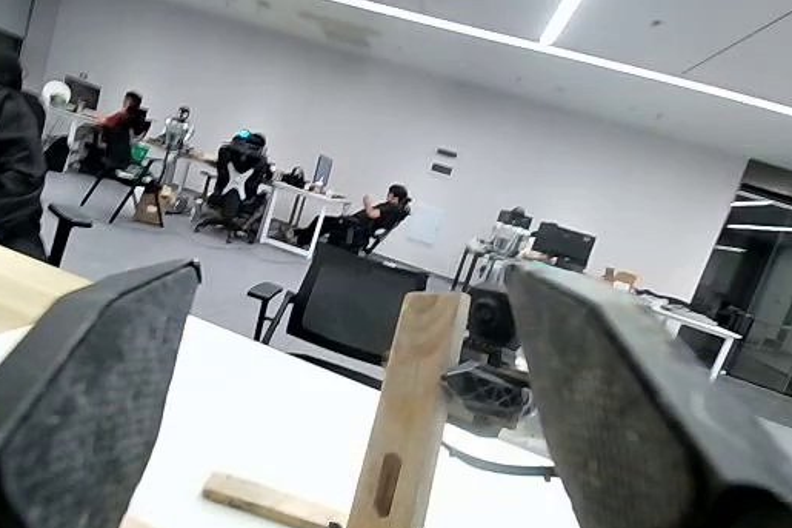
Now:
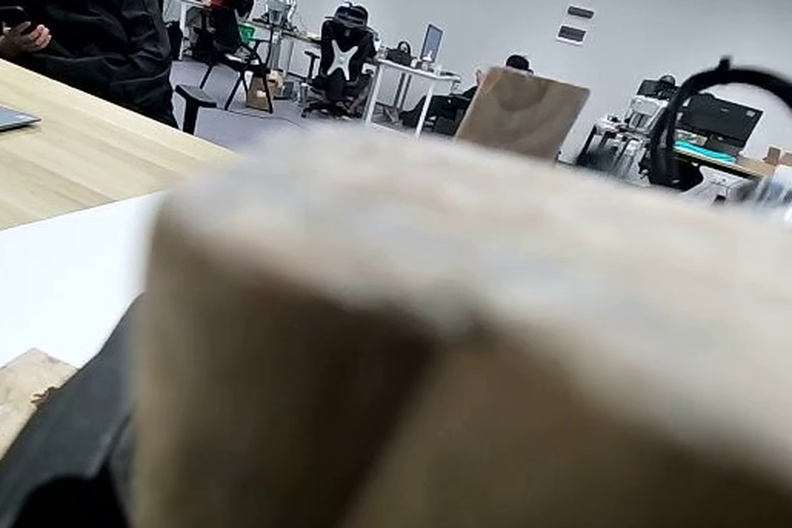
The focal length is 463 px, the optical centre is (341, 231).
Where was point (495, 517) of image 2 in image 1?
out of view
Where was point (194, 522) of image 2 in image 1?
out of view
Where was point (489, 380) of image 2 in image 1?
out of view
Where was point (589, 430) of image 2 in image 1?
out of view
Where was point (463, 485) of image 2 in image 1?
out of view
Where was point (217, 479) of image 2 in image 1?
out of view
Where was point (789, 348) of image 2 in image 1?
out of view
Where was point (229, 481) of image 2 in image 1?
out of view
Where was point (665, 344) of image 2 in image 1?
out of view
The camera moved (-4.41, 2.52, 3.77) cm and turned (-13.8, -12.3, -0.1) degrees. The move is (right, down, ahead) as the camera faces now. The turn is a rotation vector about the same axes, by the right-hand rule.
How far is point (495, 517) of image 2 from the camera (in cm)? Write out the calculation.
Match in image 1: out of view, so can't triangulate
Estimated depth ~ 4.6 cm
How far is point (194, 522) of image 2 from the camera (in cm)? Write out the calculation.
Match in image 1: out of view, so can't triangulate
Estimated depth ~ 5.2 cm
